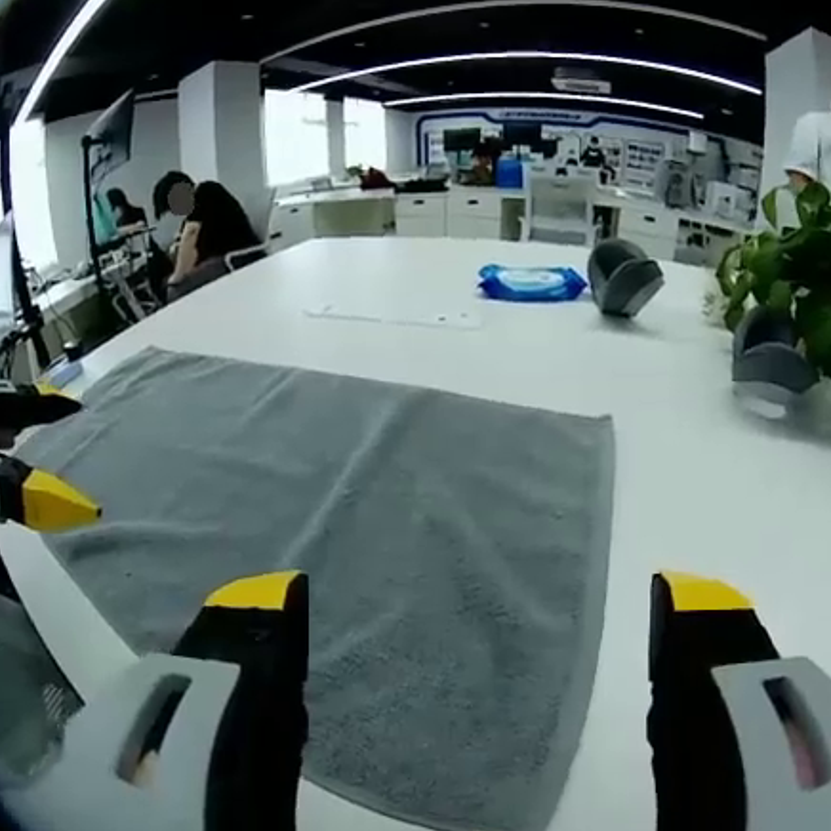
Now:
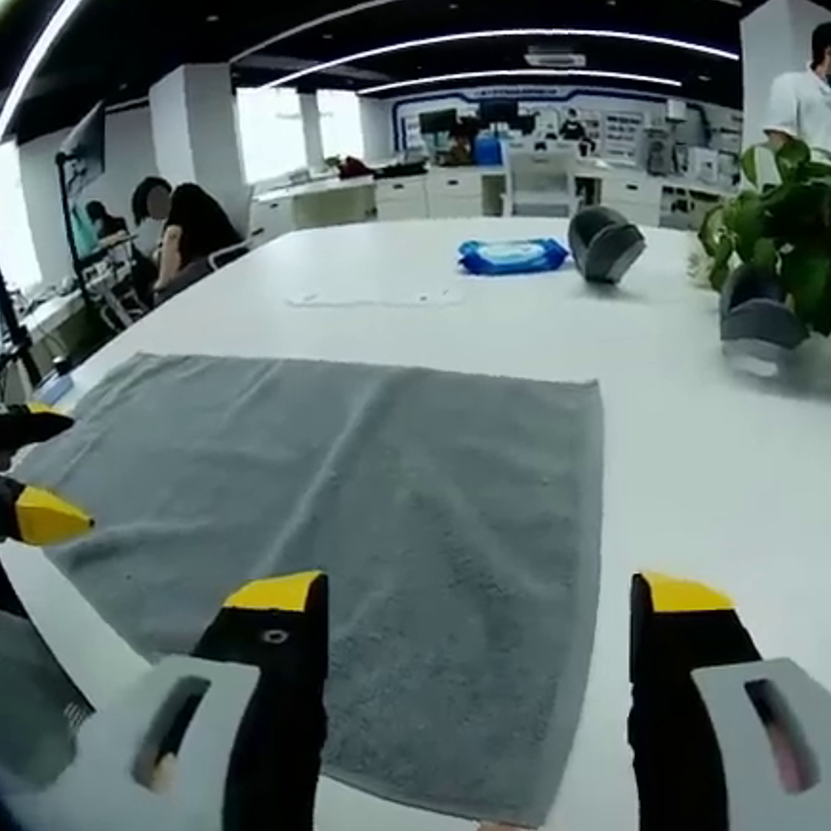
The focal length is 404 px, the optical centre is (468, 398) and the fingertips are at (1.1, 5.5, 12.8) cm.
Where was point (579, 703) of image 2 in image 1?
[580, 731]
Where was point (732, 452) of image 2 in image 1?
[739, 493]
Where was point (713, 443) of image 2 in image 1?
[721, 483]
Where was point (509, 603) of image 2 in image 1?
[517, 632]
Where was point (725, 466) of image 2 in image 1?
[731, 506]
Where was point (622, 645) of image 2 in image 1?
[637, 653]
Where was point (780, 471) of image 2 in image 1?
[784, 514]
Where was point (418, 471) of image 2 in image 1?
[432, 497]
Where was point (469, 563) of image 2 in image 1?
[479, 590]
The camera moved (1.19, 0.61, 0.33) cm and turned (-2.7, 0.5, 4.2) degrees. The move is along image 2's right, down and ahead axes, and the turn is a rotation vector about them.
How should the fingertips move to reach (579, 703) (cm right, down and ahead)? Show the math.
Same point in image 1: (580, 731)
Lens distortion: too large to triangulate
Estimated depth ~ 14.8 cm
Right of the camera ~ 5.4 cm
Down from the camera ~ 14.7 cm
From the fingertips = (right, down, depth) - fingertips = (5.4, 14.7, 14.8) - (1.1, 5.5, 12.8) = (4.3, 9.2, 2.0) cm
Would the fingertips close on that exact spot? no
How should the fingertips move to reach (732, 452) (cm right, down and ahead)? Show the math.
Same point in image 1: (739, 493)
Lens distortion: too large to triangulate
Estimated depth ~ 27.4 cm
Right of the camera ~ 21.4 cm
Down from the camera ~ 4.4 cm
From the fingertips = (right, down, depth) - fingertips = (21.4, 4.4, 27.4) - (1.1, 5.5, 12.8) = (20.3, -1.1, 14.6) cm
Would the fingertips close on that exact spot? no
